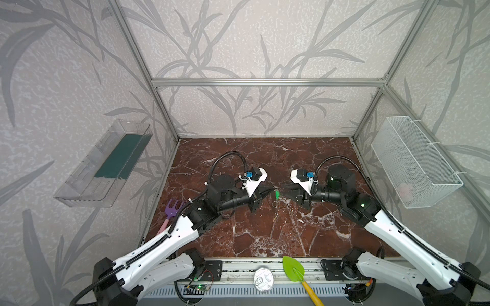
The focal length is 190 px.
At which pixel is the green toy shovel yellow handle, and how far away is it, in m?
(293, 268), 0.744 m
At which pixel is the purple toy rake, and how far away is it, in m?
(170, 212), 0.900 m
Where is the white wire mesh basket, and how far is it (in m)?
(426, 178), 0.618 m
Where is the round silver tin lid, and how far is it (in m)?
(263, 278), 0.693 m
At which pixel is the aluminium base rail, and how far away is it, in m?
(218, 273), 0.744 m
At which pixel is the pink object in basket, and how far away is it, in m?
(406, 189), 0.751 m
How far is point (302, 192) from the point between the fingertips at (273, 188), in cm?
10.8
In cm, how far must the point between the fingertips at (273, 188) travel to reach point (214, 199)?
22.5
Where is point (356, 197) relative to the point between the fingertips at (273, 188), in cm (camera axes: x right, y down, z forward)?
22.6, 0.3, -11.9
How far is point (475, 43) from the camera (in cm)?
59.5
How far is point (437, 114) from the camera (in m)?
0.722
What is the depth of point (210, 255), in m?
0.794
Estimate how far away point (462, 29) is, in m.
0.631
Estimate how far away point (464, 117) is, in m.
0.626
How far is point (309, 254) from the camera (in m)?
0.798
